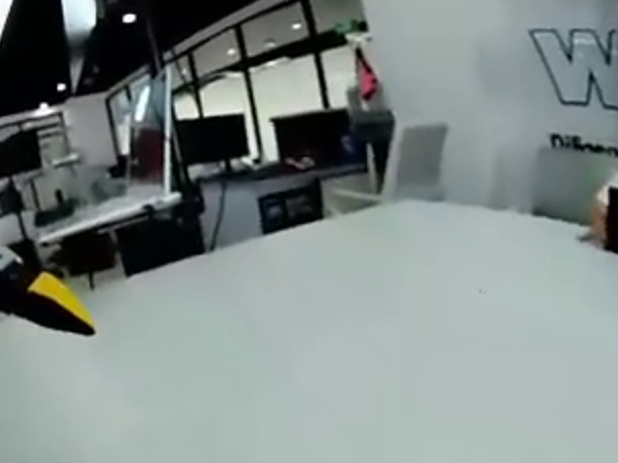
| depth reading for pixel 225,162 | 265 cm |
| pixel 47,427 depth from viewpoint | 27 cm |
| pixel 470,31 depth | 217 cm |
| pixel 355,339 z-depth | 42 cm |
